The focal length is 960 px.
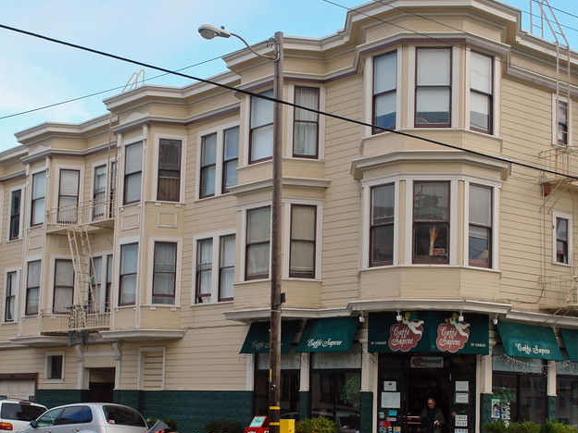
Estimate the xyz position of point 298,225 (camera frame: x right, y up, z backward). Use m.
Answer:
(0.26, -0.23, -25.66)

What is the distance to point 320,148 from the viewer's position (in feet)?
85.5

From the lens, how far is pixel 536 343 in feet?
79.0

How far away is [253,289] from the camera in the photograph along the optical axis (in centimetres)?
2584

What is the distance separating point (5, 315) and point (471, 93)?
2195 cm

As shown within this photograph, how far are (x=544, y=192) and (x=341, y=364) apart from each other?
7.10 meters

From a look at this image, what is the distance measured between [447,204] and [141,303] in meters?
10.9

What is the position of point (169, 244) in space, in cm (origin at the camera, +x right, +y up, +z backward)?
(-371, -88, -2983)

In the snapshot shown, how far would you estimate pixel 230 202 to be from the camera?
28342 mm

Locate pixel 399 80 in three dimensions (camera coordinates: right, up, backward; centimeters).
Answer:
(270, 331, -2359)

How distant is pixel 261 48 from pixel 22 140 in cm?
1302

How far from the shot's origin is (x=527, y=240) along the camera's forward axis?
25.0m

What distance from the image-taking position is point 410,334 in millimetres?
22714

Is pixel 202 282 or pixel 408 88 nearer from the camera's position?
pixel 408 88

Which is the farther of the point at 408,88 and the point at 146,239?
the point at 146,239

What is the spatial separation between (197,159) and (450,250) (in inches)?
394

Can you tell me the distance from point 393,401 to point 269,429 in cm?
462

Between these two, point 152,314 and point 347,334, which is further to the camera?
point 152,314

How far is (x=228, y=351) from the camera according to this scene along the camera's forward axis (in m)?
27.7

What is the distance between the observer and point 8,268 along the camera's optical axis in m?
37.4

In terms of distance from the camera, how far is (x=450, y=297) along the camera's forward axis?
2252 cm
